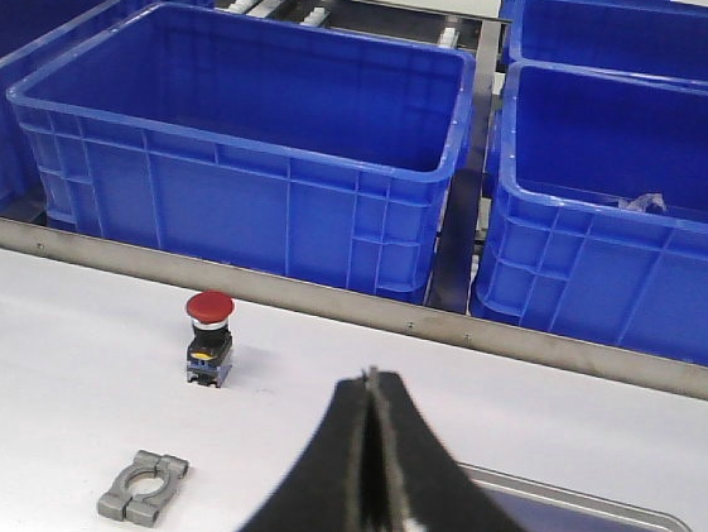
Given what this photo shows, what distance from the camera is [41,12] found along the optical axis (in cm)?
84.8

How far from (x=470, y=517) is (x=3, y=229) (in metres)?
0.724

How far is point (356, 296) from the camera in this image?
2.031 feet

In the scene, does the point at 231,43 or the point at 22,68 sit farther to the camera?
the point at 231,43

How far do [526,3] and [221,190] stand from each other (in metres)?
0.651

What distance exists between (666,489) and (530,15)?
0.755 m

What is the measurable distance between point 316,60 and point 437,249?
0.309 metres

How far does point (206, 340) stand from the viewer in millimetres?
515

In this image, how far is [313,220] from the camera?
0.587 m

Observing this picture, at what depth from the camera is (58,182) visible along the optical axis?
24.98 inches

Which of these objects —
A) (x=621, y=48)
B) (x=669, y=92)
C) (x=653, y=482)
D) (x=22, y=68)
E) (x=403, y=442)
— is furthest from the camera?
(x=621, y=48)

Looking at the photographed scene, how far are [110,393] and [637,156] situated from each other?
65.8 centimetres

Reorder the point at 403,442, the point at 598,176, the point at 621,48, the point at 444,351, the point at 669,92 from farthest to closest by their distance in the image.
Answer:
the point at 621,48 > the point at 598,176 > the point at 669,92 > the point at 444,351 > the point at 403,442

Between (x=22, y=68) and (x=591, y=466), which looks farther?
(x=22, y=68)

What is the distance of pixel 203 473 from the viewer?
0.460 meters

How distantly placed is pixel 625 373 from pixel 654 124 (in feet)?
1.080

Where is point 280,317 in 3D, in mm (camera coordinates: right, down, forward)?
(-74, 52, 629)

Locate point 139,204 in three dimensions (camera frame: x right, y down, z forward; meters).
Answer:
(-0.215, -0.062, 0.626)

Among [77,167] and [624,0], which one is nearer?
[77,167]

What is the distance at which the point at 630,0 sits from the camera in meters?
1.479

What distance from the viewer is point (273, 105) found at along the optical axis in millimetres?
850

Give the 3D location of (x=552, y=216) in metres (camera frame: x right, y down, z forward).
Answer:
(0.167, -0.041, 0.522)

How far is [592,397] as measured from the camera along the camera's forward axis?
1.889 feet
